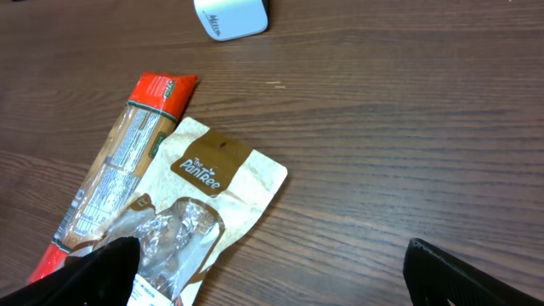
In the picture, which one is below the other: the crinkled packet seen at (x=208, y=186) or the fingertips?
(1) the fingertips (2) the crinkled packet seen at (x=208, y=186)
1
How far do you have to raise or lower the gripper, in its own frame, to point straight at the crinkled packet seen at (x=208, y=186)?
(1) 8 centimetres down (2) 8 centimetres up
1
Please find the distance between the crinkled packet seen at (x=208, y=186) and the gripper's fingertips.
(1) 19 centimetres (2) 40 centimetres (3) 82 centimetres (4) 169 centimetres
1
